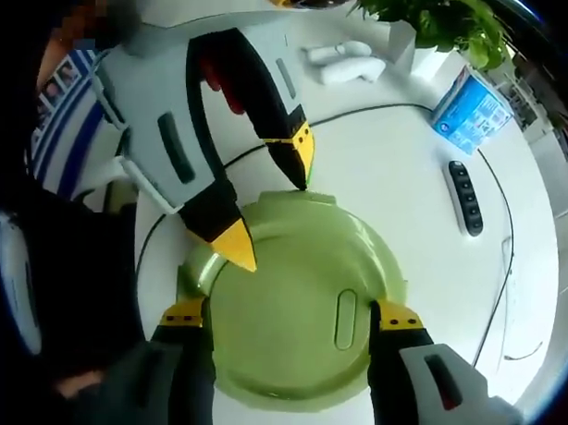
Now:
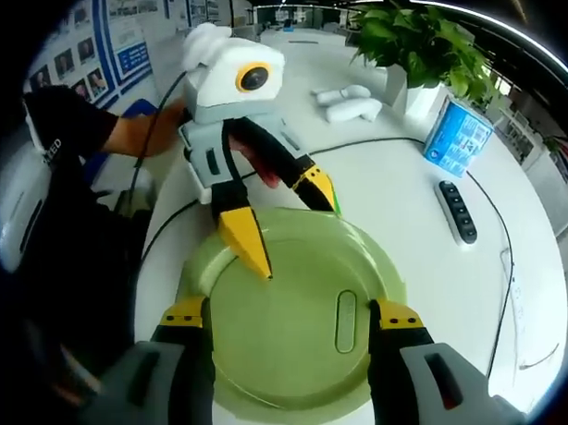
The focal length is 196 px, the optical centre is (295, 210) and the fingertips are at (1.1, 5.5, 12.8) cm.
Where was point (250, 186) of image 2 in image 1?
[236, 180]
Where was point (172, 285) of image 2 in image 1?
[172, 284]
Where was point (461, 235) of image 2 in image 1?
[466, 225]
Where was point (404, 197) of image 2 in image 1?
[411, 180]
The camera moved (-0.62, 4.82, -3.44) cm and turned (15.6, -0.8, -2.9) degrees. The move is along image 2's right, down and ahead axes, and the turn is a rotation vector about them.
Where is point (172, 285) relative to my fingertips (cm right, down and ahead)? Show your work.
In image 1: (172, 284)
Lens distortion: too large to triangulate
Depth by eye ≈ 18.2 cm
Right of the camera ≈ -14.2 cm
Down from the camera ≈ 8.7 cm
From the fingertips = (right, down, depth) − fingertips = (-14.2, 8.7, 18.2) − (1.1, 5.5, 12.8) = (-15.3, 3.2, 5.4) cm
Between the fingers? no
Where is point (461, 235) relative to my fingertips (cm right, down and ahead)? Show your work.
In image 1: (466, 225)
Lens distortion: large, but it mostly cancels out here
Corrected for the turn = (466, 225) rotated by (-15.6, 0.8, 2.9) degrees = (480, 292)
Disparity in y = 292 − 235 = 57 px
Pixels from centre = 292 − 210 = 82 px
Depth = (focal length × move down − pixels from centre × move ahead) ÷ disparity = (196 × 4.82 − 82 × (-3.44)) ÷ 57 = (944.72 − (-282.08)) ÷ 57 = 1226.8 ÷ 57 = 21.5 cm
Right of the camera ≈ 24.9 cm
Down from the camera ≈ 3.7 cm
From the fingertips = (right, down, depth) − fingertips = (24.9, 3.7, 21.5) − (1.1, 5.5, 12.8) = (23.8, -1.8, 8.7) cm
Between the fingers? no
